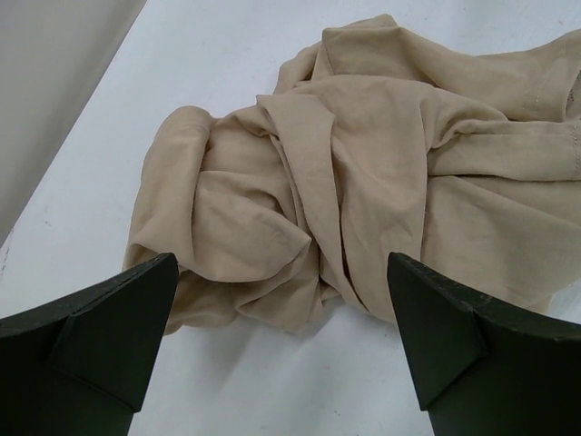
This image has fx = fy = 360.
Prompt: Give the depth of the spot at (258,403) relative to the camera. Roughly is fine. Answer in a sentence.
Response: The camera is 271 mm from the spot at (258,403).

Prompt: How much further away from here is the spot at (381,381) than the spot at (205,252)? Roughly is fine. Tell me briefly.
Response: 35 mm farther.

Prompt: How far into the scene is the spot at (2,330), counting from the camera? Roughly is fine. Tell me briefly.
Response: 73 mm.

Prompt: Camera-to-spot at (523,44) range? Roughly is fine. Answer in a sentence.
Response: Its depth is about 248 mm.

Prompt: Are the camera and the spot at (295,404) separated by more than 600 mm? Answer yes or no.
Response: No.

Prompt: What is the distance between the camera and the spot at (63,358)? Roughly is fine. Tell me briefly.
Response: Depth: 78 mm.

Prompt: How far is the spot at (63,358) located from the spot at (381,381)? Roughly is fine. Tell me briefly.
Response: Best guess: 208 mm.

